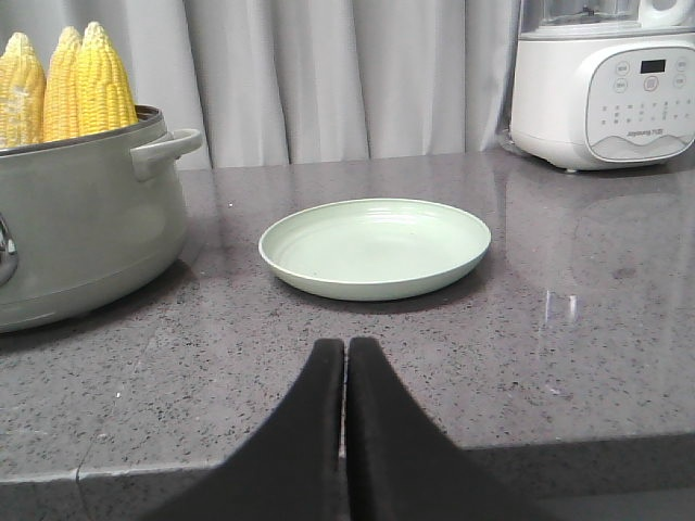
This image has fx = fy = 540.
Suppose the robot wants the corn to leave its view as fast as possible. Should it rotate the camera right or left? right
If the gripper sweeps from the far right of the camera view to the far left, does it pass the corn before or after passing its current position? after
